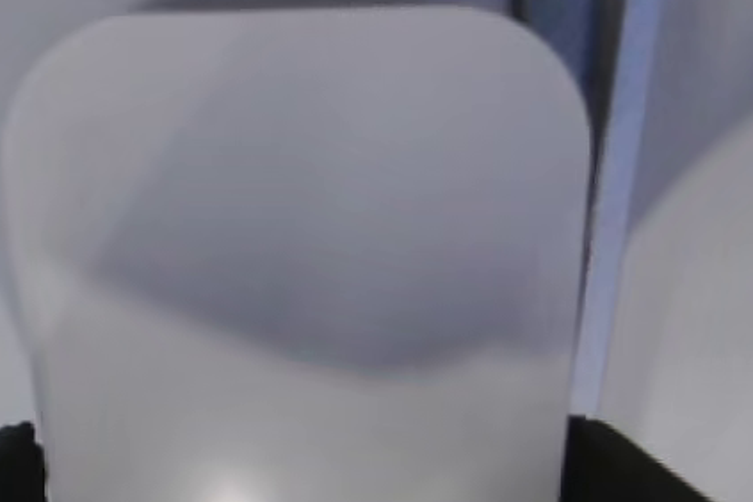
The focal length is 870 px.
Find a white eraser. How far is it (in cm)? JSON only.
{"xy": [301, 308], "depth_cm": 9.9}
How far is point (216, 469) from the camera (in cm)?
10.6
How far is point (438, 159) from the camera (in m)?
0.093
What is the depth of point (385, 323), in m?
0.100
